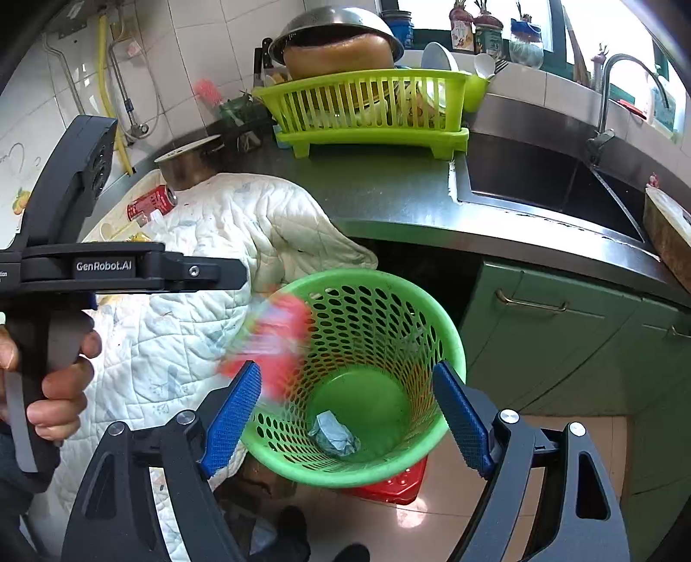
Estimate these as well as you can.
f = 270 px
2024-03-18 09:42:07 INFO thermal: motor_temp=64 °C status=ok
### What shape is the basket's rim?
Round

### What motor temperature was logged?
64 °C

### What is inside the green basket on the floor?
A crumpled, pale bluish scrap is in the bottom of the basket.

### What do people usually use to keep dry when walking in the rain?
An umbrella or raincoat

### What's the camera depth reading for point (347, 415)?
around 18 inches

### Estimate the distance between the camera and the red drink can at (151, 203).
around 17 inches

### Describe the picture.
A hand-held gripper with blue pads is in a kitchen, above a green basket, with a blurred red item in view and a counter, dish rack and sink behind.

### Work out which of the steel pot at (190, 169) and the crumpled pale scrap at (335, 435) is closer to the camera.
the crumpled pale scrap

